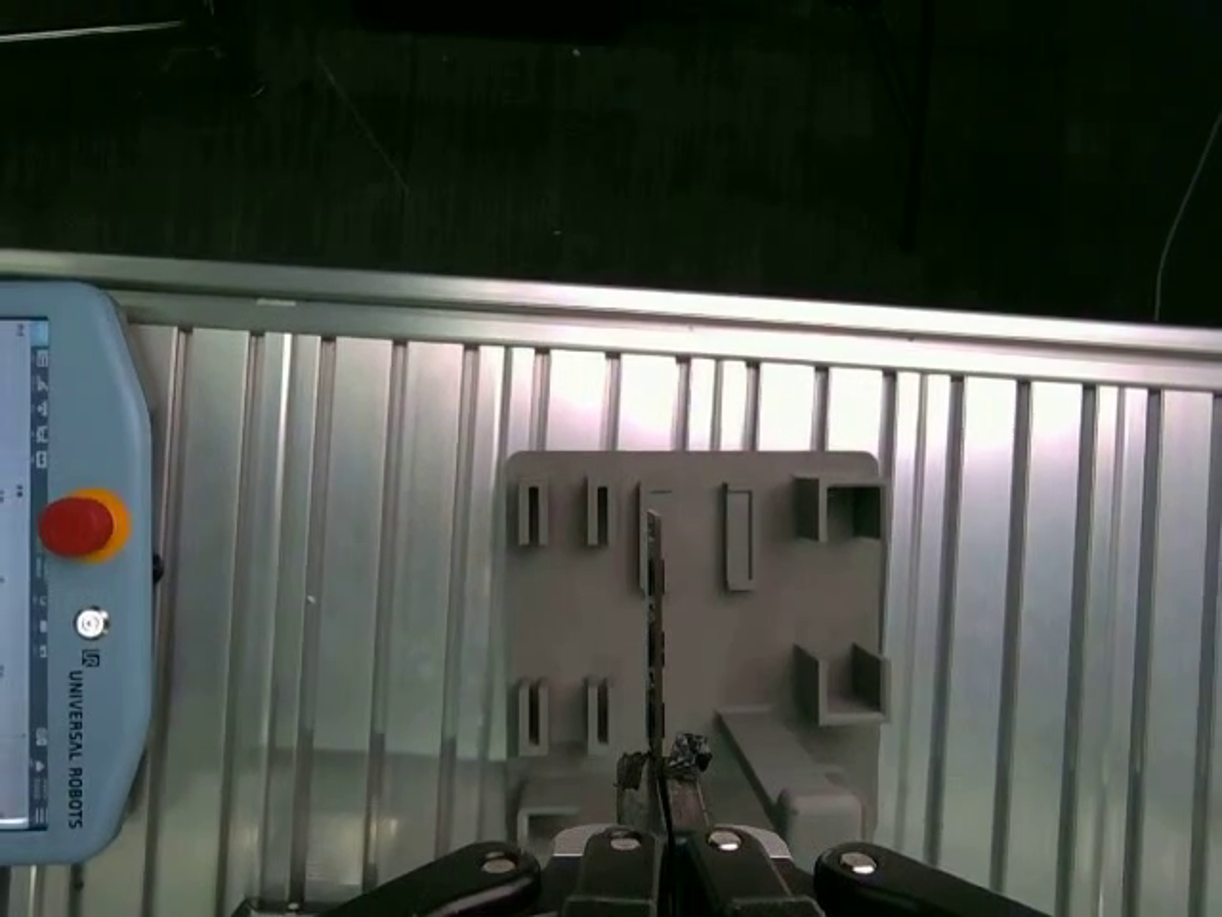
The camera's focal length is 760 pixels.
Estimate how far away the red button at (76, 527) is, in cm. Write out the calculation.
Physical size ~ 2.9 cm
Edge pixels: (76, 497), (76, 556)
Size in the image = 556 - 497 = 59 px
Depth = focal length * physical size / size in the image = 760 * 2.9 / 59 = 37.4 cm
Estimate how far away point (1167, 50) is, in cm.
130.1
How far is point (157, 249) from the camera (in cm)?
121.1
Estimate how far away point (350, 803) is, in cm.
41.7
